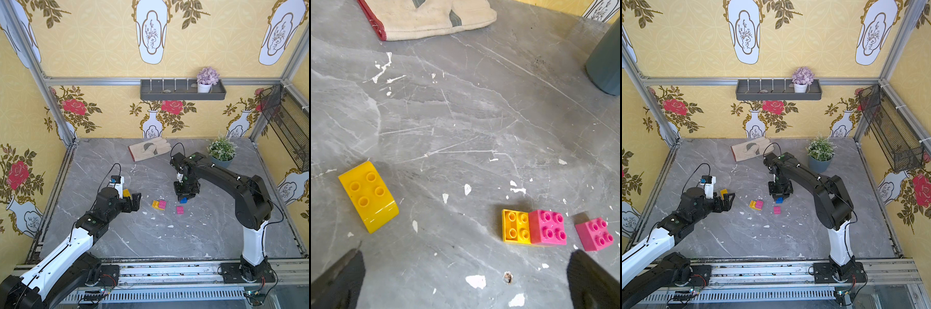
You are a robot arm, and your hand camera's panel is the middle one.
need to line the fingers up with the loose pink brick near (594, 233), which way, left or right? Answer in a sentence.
With the gripper as reference, the loose pink brick near (594, 233) sits to the right.

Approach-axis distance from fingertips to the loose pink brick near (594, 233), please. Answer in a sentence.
Measured along the approach axis, the fingertips are short of the loose pink brick near (594, 233) by 4.9 in.

